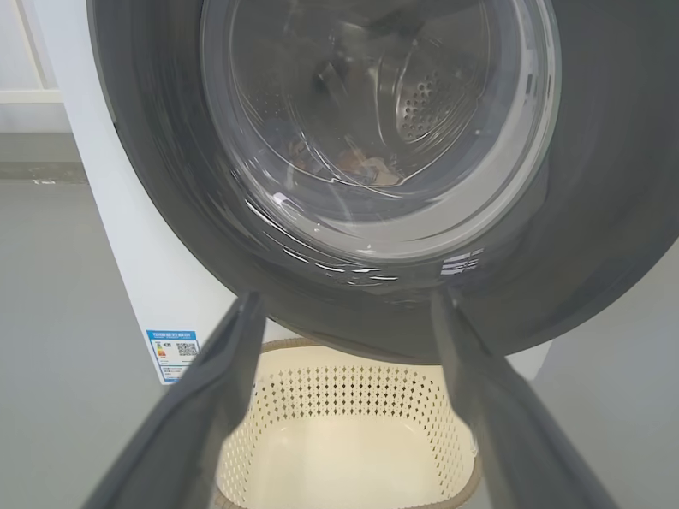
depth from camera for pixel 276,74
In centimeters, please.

Roughly 40.8 cm

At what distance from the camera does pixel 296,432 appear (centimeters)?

Roughly 58.6 cm

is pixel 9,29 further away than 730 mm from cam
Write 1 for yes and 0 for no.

1

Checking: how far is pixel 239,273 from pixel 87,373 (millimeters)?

Roughly 401 mm

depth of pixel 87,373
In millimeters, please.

Roughly 668 mm

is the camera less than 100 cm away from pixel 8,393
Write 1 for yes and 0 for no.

1

